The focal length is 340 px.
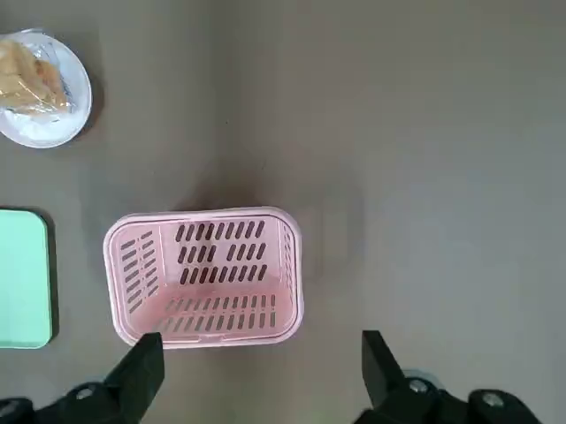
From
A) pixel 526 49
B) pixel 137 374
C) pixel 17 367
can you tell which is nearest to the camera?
pixel 137 374

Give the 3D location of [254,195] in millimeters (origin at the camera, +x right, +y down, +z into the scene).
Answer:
(-53, -32, 614)

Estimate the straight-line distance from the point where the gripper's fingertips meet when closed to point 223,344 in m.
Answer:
0.362

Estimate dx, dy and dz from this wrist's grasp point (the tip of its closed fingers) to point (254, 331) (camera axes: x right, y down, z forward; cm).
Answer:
(-3.5, 11.9, 34.7)

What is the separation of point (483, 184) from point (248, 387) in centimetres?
58.7

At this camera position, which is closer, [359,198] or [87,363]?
[359,198]

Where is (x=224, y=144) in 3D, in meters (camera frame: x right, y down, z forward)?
(-0.105, -0.121, 0.599)

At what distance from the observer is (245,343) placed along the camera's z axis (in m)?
0.489

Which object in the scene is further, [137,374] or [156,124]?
[156,124]

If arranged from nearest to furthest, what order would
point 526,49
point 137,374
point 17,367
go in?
point 137,374
point 526,49
point 17,367

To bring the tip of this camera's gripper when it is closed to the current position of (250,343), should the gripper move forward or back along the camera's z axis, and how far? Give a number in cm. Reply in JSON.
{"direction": "forward", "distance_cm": 33.4}

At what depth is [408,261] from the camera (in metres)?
0.633

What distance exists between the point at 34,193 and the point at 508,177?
0.853 m

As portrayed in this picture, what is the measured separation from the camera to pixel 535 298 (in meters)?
0.645

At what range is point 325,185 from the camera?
61.1cm

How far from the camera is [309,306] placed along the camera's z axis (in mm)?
647

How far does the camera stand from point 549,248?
0.630 m

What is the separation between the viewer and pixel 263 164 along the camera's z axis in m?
0.605

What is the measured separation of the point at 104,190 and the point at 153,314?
241mm

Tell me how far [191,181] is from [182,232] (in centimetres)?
9.5

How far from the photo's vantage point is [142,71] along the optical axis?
0.579m

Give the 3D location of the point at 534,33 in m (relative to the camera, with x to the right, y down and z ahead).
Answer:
(0.420, -0.303, 0.571)

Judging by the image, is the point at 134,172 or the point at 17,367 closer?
the point at 134,172

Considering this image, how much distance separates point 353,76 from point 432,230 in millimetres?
309

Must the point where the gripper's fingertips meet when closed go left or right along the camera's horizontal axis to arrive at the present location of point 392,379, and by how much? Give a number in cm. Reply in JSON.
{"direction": "right", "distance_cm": 4.2}

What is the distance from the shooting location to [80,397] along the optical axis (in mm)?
94
